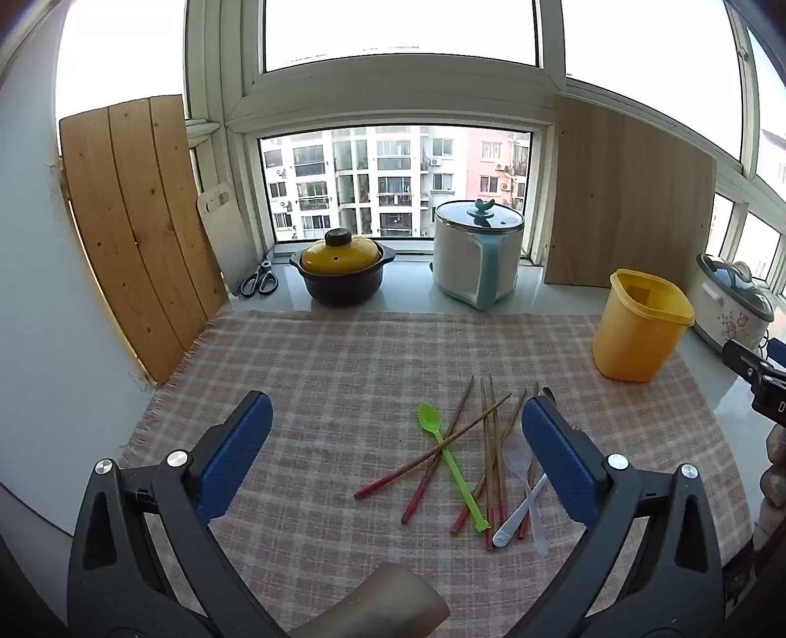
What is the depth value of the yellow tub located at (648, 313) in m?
approximately 0.288 m

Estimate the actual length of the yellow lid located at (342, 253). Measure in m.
approximately 0.139 m

